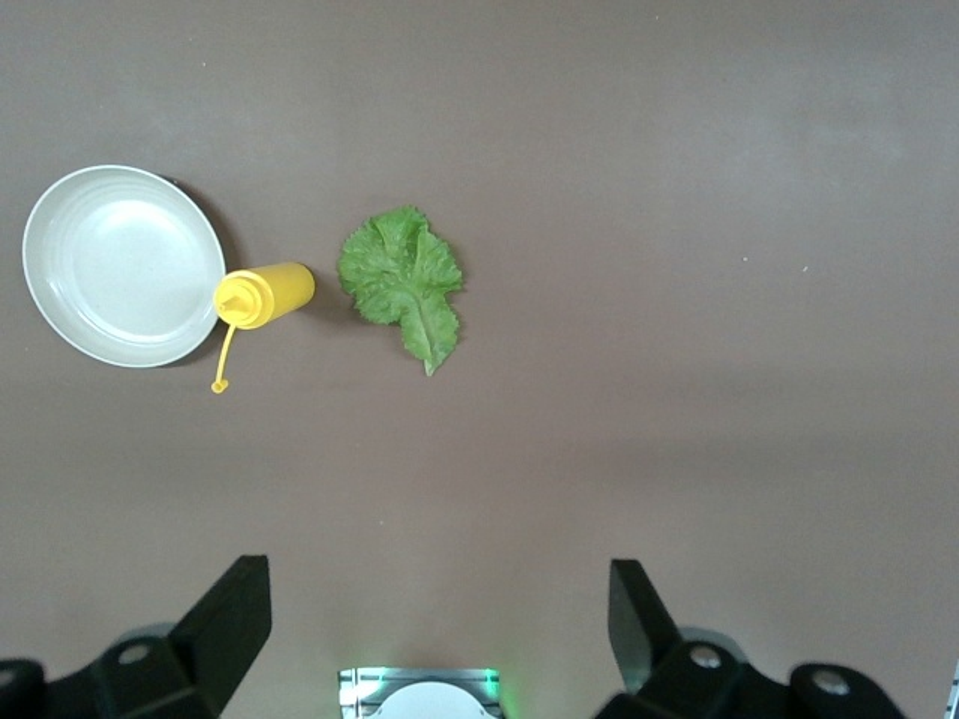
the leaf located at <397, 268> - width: 143mm
